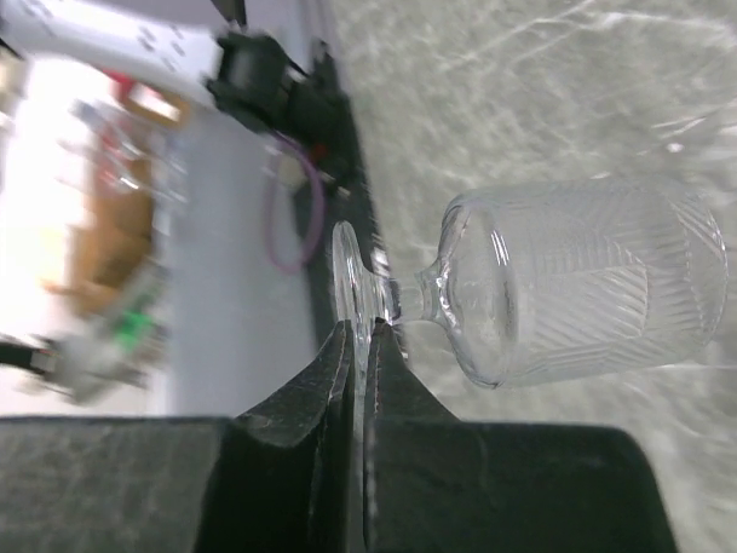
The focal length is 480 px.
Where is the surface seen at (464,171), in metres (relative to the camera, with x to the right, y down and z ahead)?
(0.086, -0.094, 0.423)

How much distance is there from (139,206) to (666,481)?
1029 millimetres

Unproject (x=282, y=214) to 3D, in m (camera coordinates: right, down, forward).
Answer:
(-0.111, -0.080, 0.621)

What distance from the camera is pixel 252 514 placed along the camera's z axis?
0.133 ft

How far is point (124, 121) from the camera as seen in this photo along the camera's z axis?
88.1 centimetres

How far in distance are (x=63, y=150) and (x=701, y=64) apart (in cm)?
88.1

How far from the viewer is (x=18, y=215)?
7.080 feet

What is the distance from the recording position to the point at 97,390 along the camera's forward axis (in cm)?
96.4

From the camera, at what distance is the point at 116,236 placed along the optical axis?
987 millimetres

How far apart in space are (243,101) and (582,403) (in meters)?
0.411

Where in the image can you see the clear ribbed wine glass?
(580,294)

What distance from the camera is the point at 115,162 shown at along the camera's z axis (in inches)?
32.54

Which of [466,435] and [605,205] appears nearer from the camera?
[466,435]

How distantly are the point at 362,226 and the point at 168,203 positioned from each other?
576 mm

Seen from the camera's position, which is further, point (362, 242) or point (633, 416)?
point (362, 242)

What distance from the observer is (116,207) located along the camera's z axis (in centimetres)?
100.0

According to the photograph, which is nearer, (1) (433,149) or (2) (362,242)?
(1) (433,149)

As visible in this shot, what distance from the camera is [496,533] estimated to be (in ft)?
0.094
